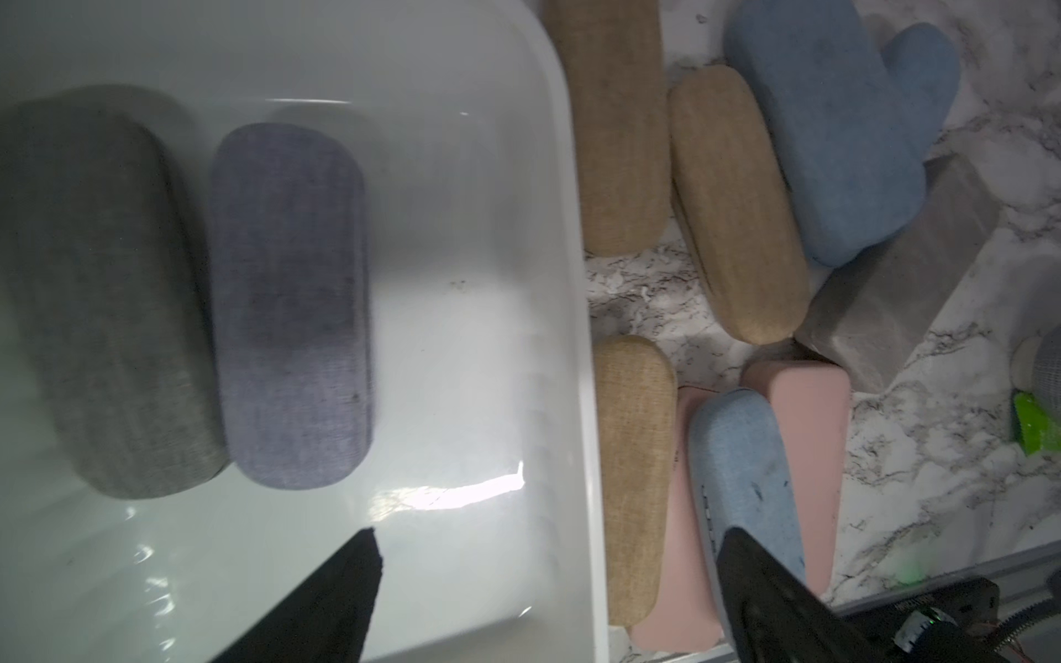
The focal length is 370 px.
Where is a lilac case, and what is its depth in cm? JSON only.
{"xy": [289, 309], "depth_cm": 16.1}
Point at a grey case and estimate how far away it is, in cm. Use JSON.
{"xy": [108, 298], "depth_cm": 14.8}
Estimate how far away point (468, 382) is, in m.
0.217
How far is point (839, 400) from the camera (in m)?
0.252
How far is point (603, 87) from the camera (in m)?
0.185
